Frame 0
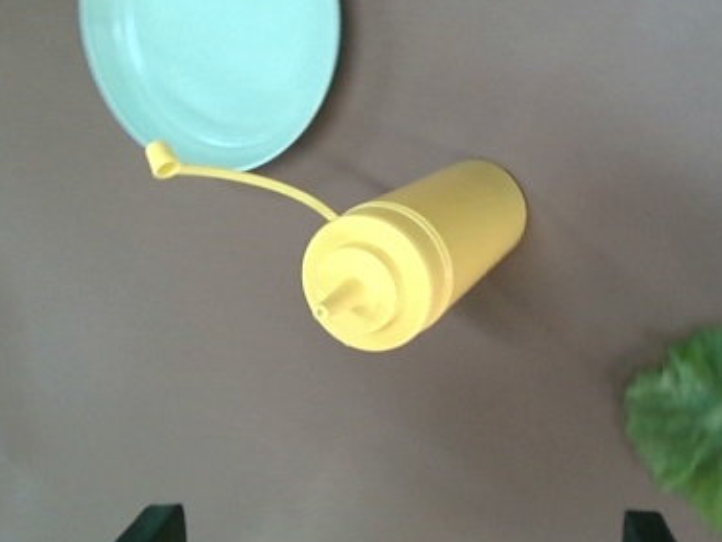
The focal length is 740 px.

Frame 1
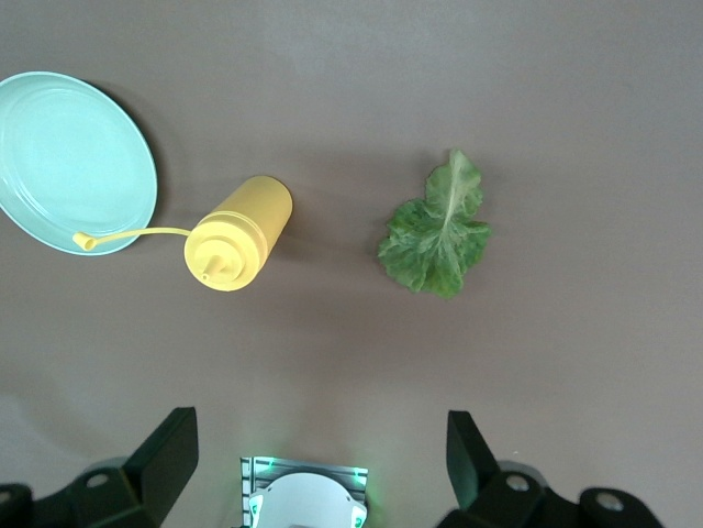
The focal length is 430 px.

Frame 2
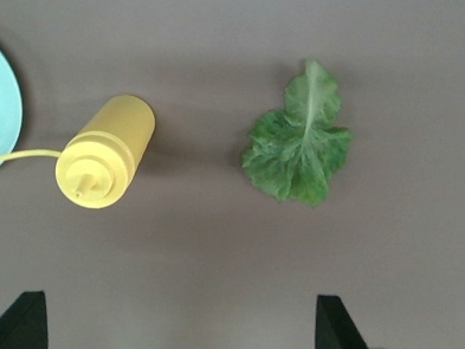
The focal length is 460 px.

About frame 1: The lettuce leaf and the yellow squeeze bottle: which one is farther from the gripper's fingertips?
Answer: lettuce leaf
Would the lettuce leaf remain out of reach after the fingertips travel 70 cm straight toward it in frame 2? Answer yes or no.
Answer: No.
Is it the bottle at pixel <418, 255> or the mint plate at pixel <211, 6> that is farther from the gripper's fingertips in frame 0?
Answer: mint plate
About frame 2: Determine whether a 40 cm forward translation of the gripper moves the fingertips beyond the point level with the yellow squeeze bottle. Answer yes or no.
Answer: Yes.
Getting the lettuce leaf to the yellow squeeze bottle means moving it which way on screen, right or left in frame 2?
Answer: left
